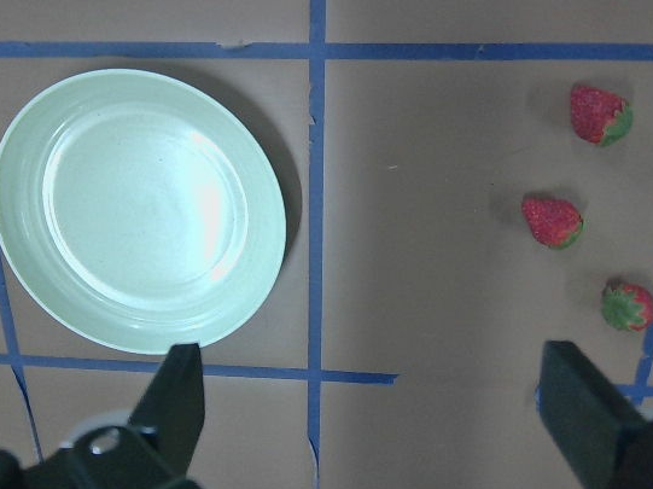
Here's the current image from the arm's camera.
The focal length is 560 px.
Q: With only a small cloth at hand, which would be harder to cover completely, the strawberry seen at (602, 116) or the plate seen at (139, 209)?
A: The plate.
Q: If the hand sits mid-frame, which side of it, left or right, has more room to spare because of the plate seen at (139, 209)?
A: Right.
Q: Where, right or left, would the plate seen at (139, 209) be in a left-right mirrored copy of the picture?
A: Right.
